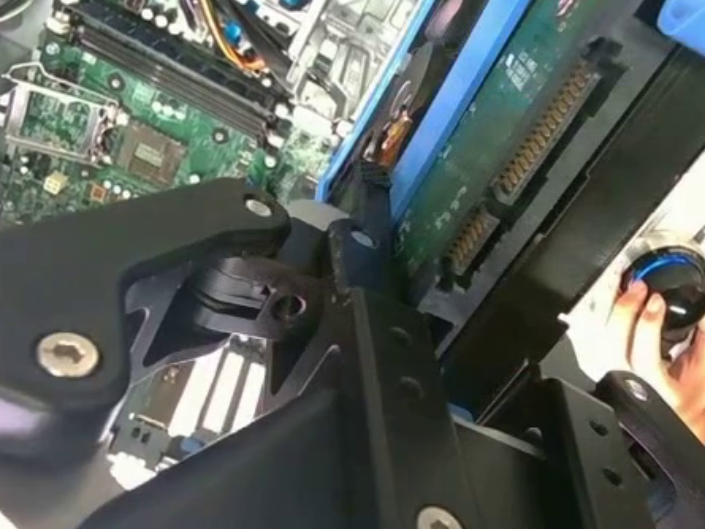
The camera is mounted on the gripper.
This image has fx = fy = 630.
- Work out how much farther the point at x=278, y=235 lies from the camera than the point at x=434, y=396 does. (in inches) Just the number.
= 1.1
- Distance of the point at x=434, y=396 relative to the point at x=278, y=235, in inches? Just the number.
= 1.6
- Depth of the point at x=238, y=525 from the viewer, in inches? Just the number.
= 2.4
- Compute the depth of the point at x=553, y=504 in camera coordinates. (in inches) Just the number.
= 3.2
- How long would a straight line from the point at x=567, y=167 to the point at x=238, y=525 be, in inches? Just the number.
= 2.8
